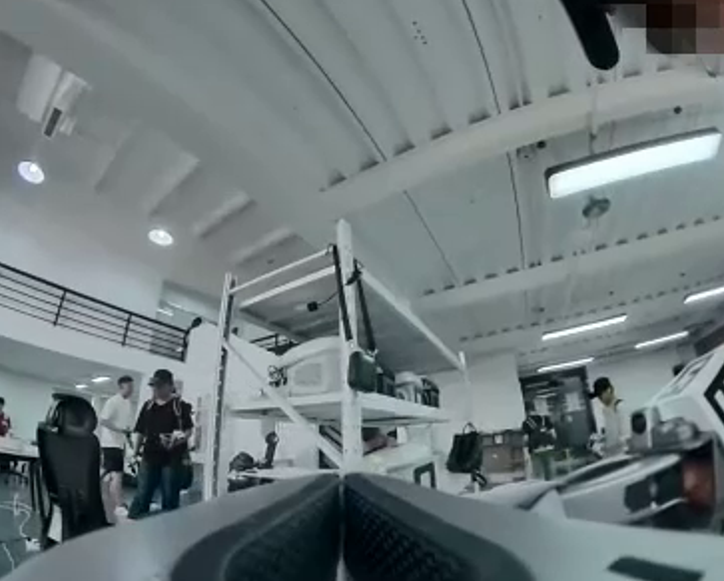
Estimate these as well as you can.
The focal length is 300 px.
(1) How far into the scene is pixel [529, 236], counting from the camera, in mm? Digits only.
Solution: 2631
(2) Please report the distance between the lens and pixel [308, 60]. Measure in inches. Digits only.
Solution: 50.8
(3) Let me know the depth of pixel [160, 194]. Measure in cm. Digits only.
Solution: 594.0
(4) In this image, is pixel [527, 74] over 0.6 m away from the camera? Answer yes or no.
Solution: Yes.
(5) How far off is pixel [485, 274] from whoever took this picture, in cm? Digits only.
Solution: 325.5
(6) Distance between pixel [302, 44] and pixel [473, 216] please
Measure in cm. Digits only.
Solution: 177.2
